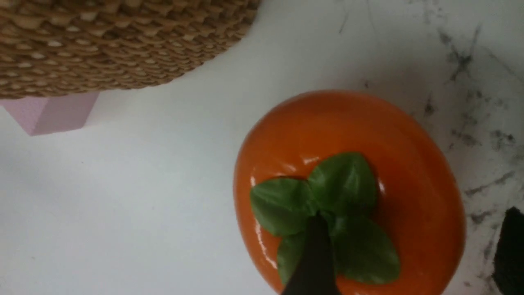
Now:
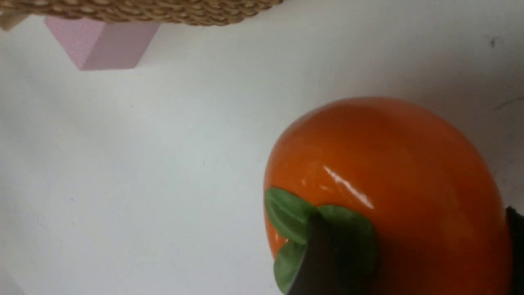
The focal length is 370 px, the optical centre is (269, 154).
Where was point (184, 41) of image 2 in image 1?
[121, 104]
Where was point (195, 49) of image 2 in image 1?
[132, 110]
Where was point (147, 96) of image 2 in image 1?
[94, 153]
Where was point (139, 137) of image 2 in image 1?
[89, 190]
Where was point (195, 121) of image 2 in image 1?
[137, 170]
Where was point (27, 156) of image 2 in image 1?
out of view
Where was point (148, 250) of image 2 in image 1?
out of view
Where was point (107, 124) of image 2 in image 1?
[58, 182]
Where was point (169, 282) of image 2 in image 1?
out of view
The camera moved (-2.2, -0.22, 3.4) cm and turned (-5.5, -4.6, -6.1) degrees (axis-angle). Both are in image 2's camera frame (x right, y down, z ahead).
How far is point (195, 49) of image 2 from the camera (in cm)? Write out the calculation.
Same point in image 1: (132, 110)
Lens distortion: small
Without the rotation = (132, 110) rotated by (5.5, 4.6, 6.1) degrees = (170, 62)
Shift in x = 170 - 195 = -25 px
Pixels from centre = 170 - 269 = -99 px
Depth = (focal length * move right - pixels from centre * move ahead) / shift = (370 * (-2.2) - (-99) * 3.4) / (-25) = (-814 - (-336.6)) / (-25) = -477.4 / (-25) = 19.1 cm
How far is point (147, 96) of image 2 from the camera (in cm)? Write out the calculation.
Same point in image 1: (94, 153)
Lens distortion: small
Without the rotation = (94, 153) rotated by (5.5, 4.6, 6.1) degrees = (131, 101)
Shift in x = 131 - 147 = -16 px
Pixels from centre = 131 - 269 = -138 px
Depth = (focal length * move right - pixels from centre * move ahead) / shift = (370 * (-2.2) - (-138) * 3.4) / (-16) = (-814 - (-469.2)) / (-16) = -344.8 / (-16) = 21.6 cm
